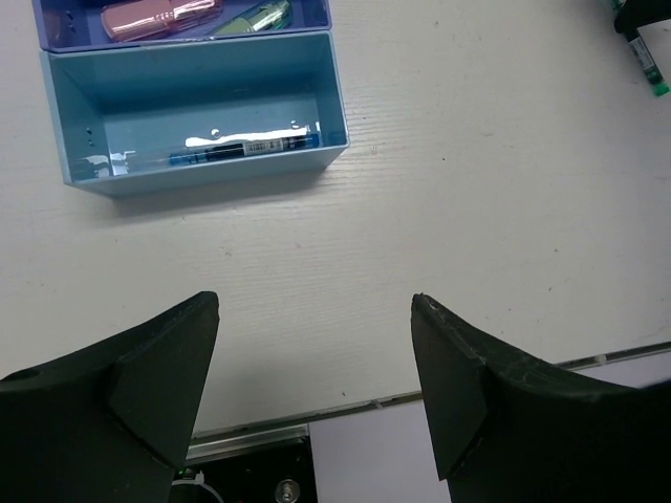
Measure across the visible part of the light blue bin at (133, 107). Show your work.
Actual size ~ 16.7 cm
Opposite edges: (54, 126), (342, 104)
Size in pixels = sqrt((342 - 54)**2 + (126 - 104)**2) = 289 px
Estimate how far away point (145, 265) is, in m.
0.306
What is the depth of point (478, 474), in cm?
8.2
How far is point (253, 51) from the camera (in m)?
0.261
